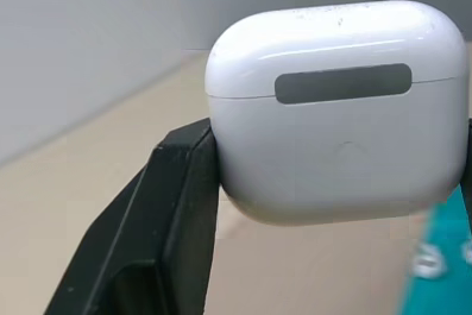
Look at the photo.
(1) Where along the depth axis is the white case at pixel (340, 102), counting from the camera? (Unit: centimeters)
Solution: 8.4 centimeters
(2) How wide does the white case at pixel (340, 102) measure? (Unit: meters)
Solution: 0.047 meters
